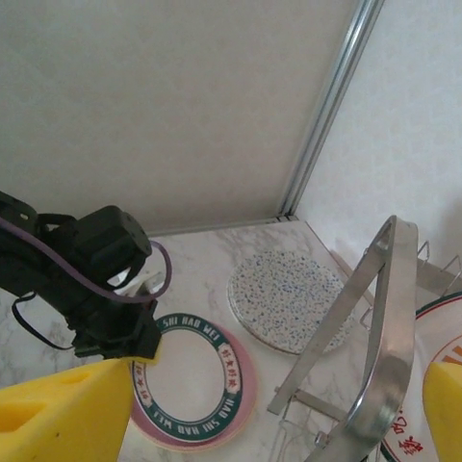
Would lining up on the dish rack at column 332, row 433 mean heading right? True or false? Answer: true
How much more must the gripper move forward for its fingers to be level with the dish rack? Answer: 7.3 centimetres
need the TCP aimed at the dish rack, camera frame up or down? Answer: down
